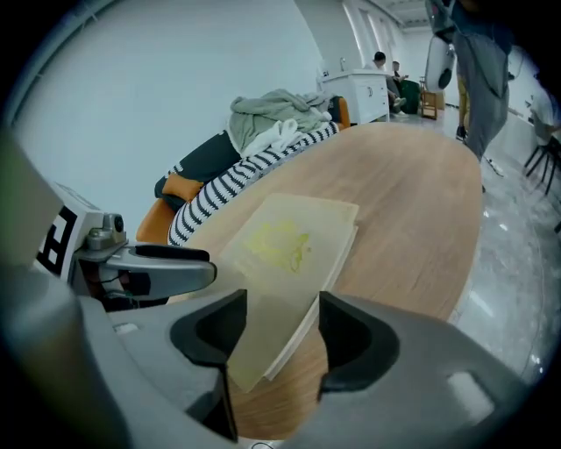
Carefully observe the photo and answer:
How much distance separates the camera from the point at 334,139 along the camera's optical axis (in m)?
0.43

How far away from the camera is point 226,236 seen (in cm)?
29.8

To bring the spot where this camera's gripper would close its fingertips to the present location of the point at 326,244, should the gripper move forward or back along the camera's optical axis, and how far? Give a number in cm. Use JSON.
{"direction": "forward", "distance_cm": 3.5}

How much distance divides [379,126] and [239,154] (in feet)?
3.61

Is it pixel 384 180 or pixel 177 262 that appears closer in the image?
pixel 177 262

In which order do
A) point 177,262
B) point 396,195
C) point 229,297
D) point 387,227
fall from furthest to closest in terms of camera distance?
point 396,195, point 387,227, point 177,262, point 229,297

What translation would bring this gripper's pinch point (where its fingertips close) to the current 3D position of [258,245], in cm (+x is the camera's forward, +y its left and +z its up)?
(7.5, 2.7, 2.5)

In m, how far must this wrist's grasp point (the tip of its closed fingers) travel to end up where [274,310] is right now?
0.04

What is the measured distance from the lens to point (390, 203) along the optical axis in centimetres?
19.1

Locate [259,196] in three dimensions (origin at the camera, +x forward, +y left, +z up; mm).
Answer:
(350, 63, 78)

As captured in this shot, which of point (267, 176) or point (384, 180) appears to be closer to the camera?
point (384, 180)

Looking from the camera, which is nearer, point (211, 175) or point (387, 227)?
point (387, 227)

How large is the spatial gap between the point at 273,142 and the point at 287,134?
10.9 cm

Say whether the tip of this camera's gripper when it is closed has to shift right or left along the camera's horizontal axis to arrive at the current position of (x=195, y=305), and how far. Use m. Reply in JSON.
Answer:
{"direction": "left", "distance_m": 0.036}

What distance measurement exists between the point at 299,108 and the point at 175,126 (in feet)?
3.47

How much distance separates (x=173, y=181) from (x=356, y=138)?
3.950 ft

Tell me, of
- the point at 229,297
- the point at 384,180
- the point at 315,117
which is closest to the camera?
the point at 229,297

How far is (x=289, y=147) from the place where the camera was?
77.2 cm

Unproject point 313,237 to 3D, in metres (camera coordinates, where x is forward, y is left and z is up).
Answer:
(0.153, -0.036, -0.013)

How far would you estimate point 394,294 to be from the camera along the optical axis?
0.12 m

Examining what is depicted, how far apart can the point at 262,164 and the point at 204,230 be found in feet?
1.85

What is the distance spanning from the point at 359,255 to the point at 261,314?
14.6cm

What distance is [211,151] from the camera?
1.00 meters

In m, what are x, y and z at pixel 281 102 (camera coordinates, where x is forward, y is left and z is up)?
(0.842, 0.005, 0.987)

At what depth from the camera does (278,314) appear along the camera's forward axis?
0.12m

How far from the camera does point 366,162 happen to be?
27.2 cm

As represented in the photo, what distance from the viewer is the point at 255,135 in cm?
90.6
